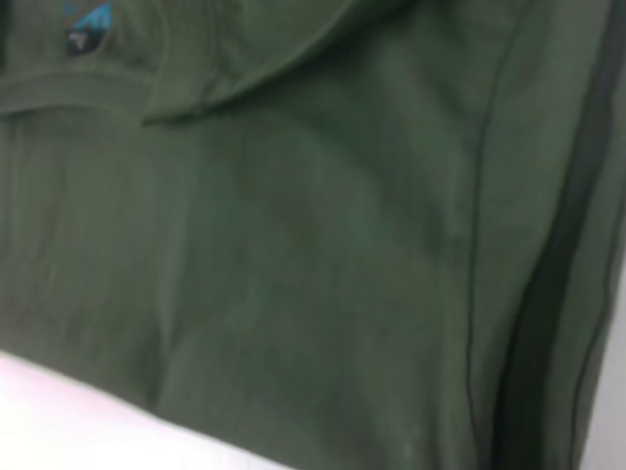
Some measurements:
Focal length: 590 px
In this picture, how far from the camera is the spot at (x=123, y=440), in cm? Roughly 27.0 cm from the viewpoint.
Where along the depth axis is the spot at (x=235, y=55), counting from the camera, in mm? Depth: 274 mm.
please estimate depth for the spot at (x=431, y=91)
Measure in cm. Estimated at 23.4 cm.
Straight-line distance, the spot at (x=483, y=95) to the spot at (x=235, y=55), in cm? Estimated: 11.5 cm.
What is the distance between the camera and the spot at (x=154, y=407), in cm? Maybe 25.9 cm.
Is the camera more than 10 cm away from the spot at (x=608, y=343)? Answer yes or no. Yes.
